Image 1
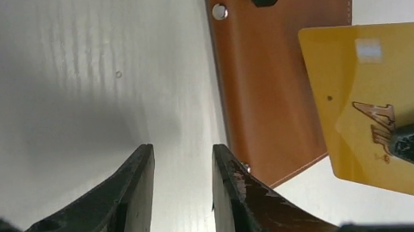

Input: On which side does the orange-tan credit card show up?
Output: right
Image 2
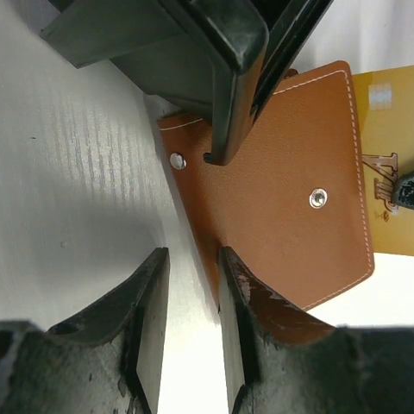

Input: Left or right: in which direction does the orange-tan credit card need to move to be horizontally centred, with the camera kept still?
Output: left
